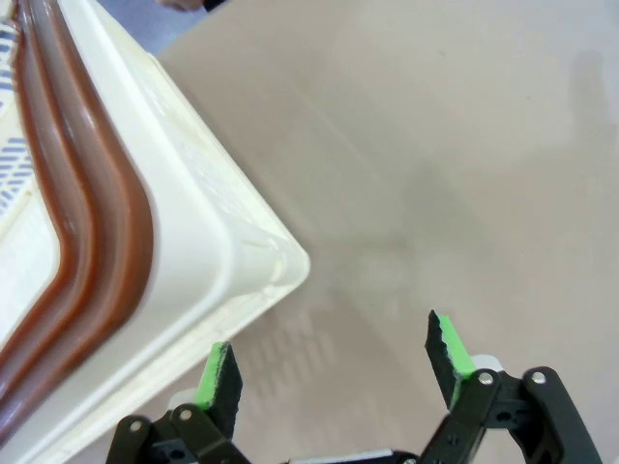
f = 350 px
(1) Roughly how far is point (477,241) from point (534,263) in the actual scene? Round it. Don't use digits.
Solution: five centimetres
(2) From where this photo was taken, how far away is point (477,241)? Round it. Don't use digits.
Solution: twenty-three centimetres
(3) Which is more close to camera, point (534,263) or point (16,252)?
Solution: point (534,263)
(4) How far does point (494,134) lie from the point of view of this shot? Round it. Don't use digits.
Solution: twenty-four centimetres
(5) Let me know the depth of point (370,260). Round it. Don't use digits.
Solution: twenty-four centimetres
